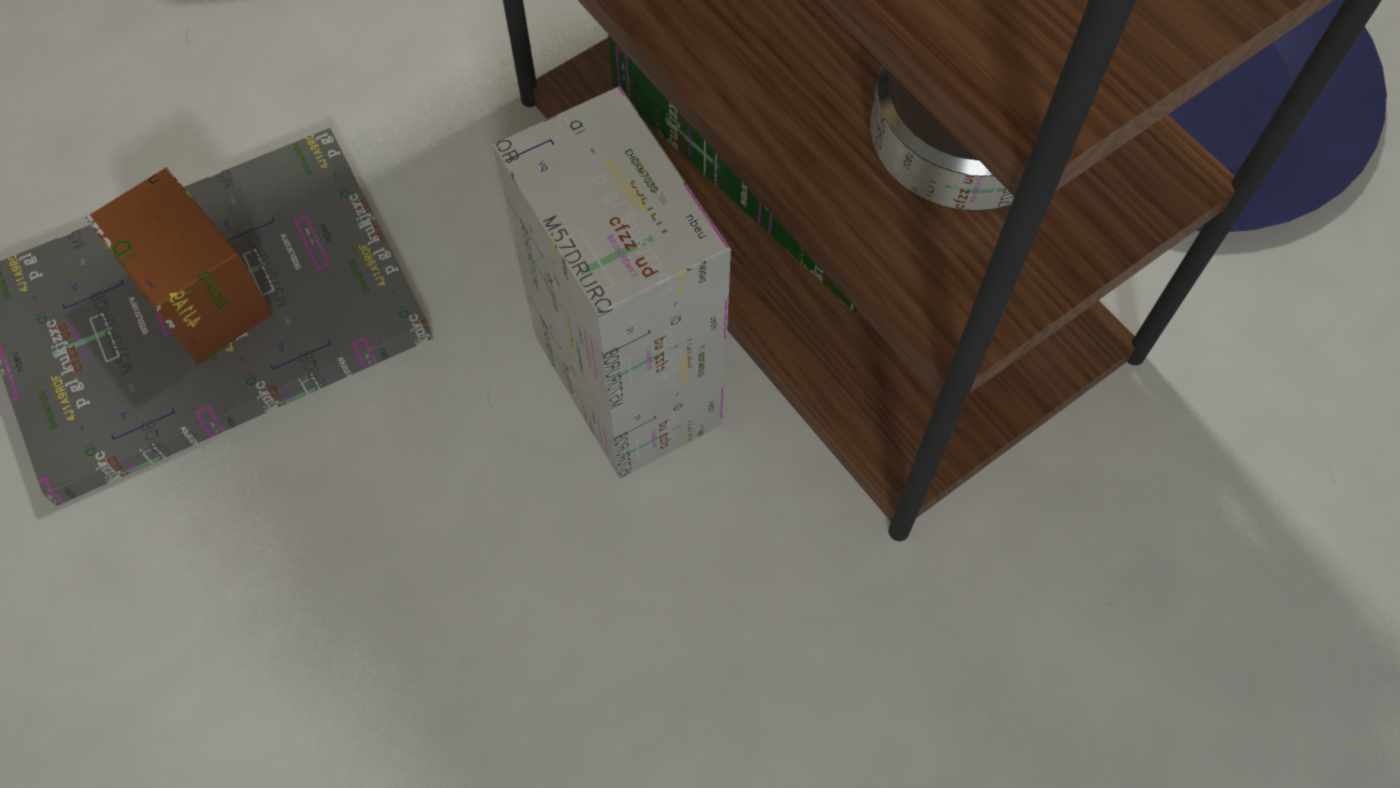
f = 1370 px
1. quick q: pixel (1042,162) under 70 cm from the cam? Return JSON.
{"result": true}
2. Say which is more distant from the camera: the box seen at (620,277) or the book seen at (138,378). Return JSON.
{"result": "book"}
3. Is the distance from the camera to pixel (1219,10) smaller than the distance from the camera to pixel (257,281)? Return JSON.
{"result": true}
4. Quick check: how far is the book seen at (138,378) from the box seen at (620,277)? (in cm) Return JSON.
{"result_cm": 31.1}
